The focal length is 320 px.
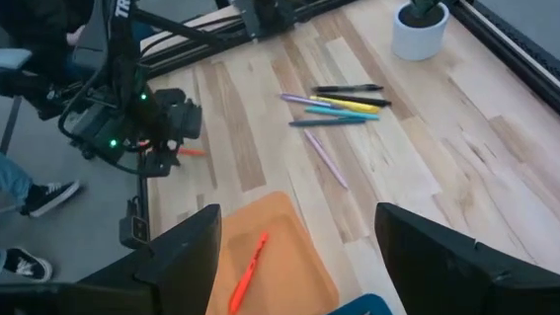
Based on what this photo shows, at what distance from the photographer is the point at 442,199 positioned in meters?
0.503

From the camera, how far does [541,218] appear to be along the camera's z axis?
463 millimetres

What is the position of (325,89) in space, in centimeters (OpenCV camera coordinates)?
(9.3, -14.0, 66.6)

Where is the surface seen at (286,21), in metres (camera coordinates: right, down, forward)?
(0.016, -0.326, 0.769)

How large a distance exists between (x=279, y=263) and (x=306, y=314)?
8.4 cm

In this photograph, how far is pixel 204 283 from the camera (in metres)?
0.086

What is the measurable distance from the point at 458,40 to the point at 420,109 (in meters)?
0.195

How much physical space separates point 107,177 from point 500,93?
1812 millimetres

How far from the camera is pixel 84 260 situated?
1506 millimetres

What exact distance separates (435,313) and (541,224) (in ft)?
1.665

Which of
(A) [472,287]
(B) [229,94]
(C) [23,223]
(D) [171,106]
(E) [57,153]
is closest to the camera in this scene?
(A) [472,287]

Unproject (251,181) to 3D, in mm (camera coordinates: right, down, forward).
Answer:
(-53, 44, 588)

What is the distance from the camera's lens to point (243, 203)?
0.567 metres

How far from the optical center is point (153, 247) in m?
0.072

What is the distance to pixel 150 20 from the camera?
687 mm

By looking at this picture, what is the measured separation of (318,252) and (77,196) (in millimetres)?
1714

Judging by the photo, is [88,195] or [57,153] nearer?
[88,195]

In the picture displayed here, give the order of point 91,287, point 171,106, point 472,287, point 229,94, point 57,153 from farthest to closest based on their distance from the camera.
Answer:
1. point 57,153
2. point 229,94
3. point 171,106
4. point 472,287
5. point 91,287

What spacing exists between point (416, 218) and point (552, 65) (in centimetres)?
66.8

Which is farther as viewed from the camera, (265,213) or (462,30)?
(462,30)

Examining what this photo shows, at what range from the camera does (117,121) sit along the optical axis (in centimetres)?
44.9

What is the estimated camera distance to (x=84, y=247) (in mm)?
1542
